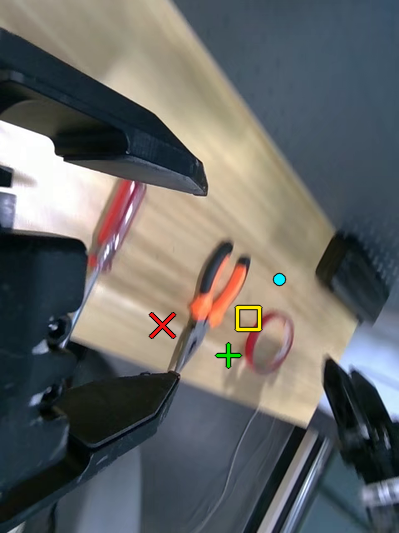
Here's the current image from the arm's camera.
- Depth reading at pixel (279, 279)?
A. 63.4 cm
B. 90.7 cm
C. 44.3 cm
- C. 44.3 cm
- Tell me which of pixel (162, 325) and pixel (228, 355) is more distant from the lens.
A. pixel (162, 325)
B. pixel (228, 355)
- B. pixel (228, 355)
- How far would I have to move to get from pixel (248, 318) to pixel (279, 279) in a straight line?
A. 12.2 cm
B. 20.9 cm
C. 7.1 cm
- C. 7.1 cm
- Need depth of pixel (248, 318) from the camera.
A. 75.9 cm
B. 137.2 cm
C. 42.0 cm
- C. 42.0 cm
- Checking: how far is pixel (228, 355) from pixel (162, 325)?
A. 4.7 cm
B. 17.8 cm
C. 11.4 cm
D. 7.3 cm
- C. 11.4 cm
